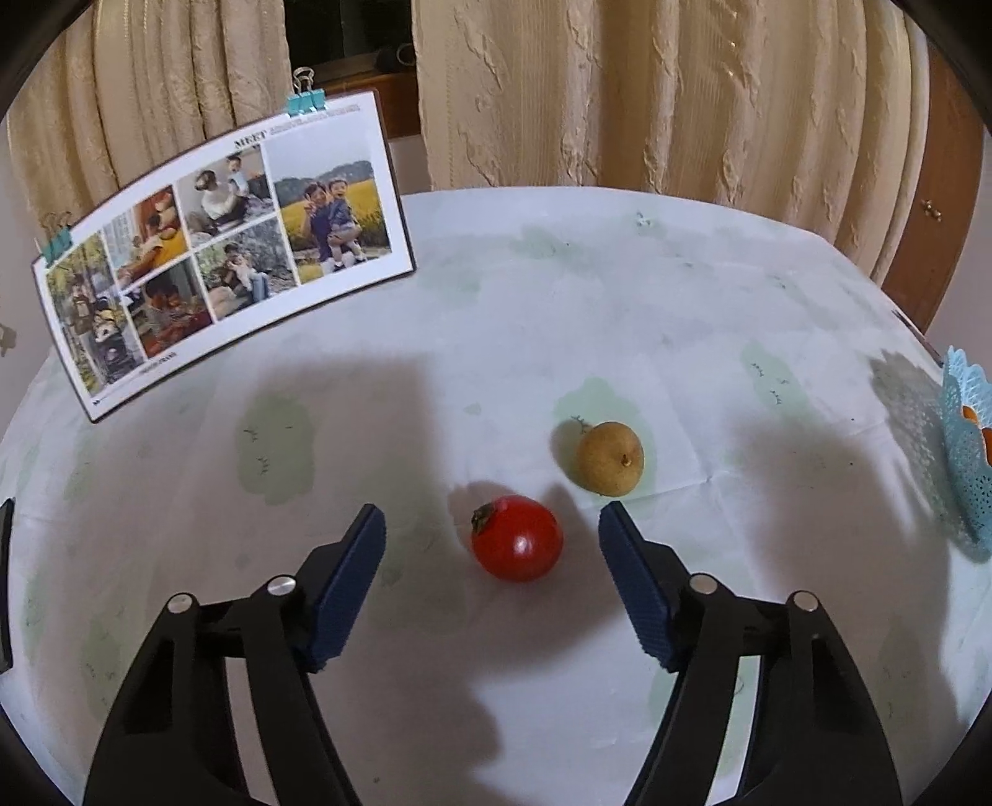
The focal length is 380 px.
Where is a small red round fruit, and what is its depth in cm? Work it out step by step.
Position in the image: (518, 538)
Opposite edges: (477, 558), (555, 519)
Span in pixels = √((555 - 477)² + (558 - 519)²) = 87 px
True span ≈ 2.7 cm
Depth = focal length · true span / span in pixels = 380 · 2.7 / 87 = 11.8 cm
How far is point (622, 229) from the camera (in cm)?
30.3
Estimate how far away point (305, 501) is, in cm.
14.2
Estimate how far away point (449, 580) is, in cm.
12.2
